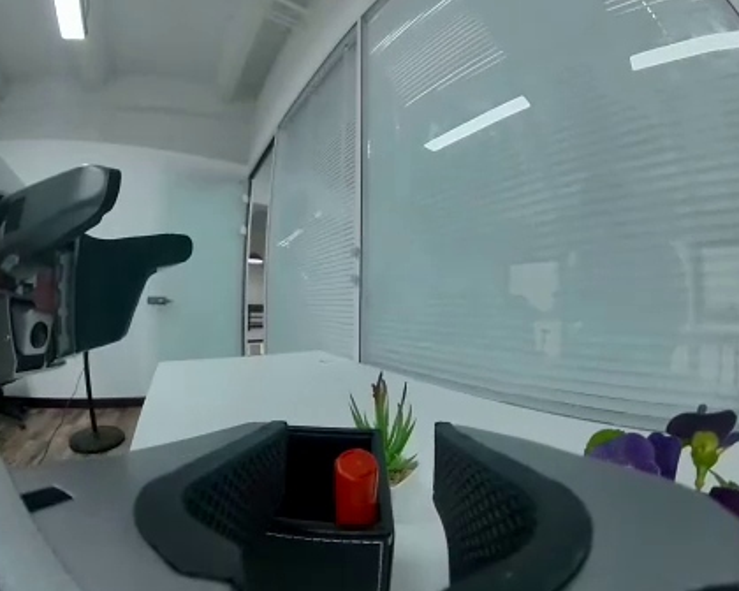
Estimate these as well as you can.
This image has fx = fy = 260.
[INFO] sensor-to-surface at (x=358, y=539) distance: 79 mm.
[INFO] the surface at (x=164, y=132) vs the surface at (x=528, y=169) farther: The surface at (x=164, y=132).
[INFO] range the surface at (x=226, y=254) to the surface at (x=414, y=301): 2292 mm.
